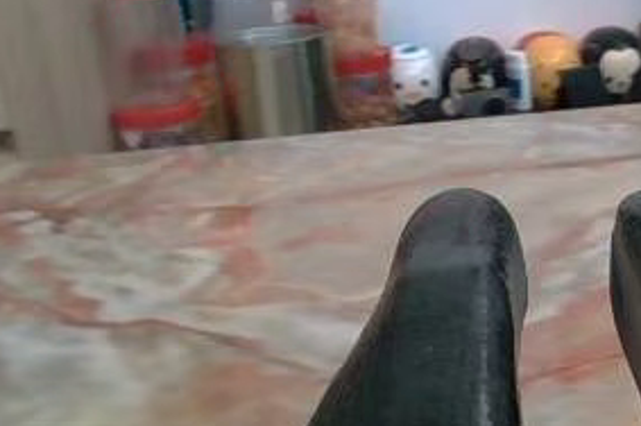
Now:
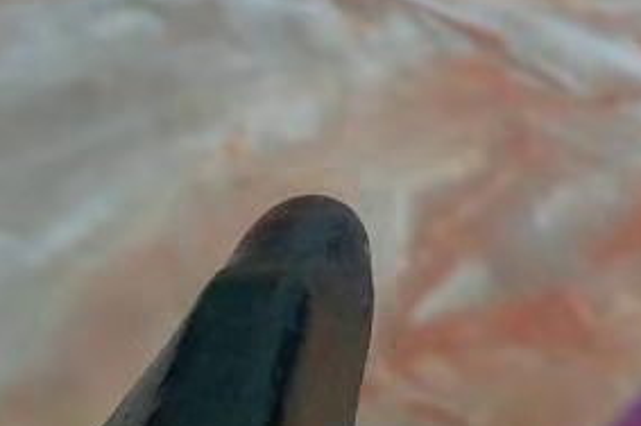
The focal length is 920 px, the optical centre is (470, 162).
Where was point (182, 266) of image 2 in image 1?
out of view
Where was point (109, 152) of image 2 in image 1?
out of view
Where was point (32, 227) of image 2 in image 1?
out of view
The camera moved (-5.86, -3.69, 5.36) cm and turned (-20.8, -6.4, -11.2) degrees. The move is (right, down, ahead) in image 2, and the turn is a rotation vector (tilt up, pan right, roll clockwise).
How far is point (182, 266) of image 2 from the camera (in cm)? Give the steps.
In image 1: out of view, so can't triangulate
Depth ≈ 25.5 cm
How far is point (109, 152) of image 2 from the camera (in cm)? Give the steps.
In image 1: out of view, so can't triangulate
Depth ≈ 29.4 cm
